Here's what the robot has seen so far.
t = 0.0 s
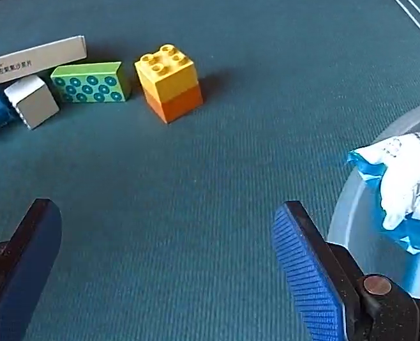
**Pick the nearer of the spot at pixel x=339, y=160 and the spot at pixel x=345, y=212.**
The spot at pixel x=345, y=212.

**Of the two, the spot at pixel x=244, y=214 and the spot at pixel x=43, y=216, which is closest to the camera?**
The spot at pixel x=43, y=216.

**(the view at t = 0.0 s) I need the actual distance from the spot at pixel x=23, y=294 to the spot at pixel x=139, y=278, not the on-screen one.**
12.7 centimeters.

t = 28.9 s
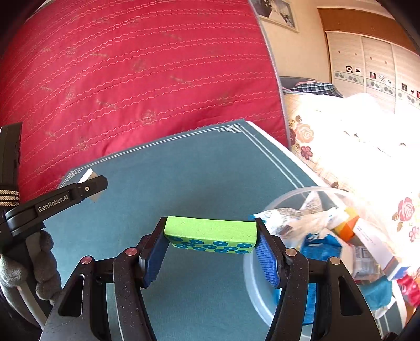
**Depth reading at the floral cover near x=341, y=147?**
66.0 centimeters.

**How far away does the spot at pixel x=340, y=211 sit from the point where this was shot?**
16.6 centimeters.

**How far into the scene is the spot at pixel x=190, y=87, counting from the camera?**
56.7 centimeters.

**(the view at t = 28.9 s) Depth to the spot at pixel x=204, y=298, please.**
15.6 centimeters.

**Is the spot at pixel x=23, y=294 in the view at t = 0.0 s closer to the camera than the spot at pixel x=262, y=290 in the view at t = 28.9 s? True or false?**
True.

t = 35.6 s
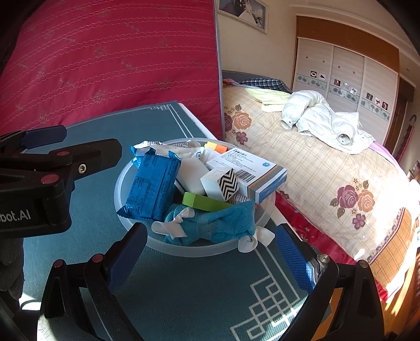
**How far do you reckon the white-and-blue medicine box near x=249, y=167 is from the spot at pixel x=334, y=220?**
75.7 centimeters.

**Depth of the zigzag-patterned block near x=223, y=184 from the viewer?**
18.2 centimeters.

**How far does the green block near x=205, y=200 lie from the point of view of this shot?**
17.3 centimeters.

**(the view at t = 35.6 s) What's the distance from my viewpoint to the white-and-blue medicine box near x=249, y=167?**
21.5 centimeters.

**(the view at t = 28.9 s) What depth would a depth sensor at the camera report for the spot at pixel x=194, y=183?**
33.4 centimeters.

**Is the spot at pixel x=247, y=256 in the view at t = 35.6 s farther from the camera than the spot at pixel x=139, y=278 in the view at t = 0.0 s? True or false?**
False.

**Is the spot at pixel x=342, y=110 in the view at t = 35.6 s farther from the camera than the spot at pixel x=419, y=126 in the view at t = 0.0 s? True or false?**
True.

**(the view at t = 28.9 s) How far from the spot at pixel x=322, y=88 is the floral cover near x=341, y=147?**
48.8 centimeters.

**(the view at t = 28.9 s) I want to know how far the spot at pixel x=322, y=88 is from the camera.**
80.3 centimeters.

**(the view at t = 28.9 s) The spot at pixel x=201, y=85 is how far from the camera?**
57.4 centimeters.

